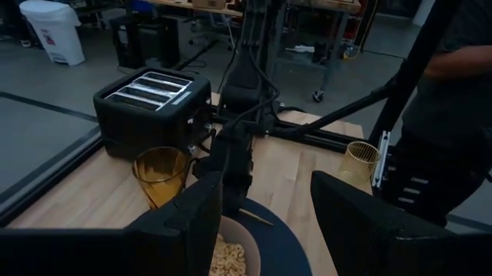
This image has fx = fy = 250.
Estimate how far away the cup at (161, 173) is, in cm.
44.1
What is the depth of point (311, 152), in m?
0.750
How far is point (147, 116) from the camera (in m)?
0.538
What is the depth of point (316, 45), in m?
2.812
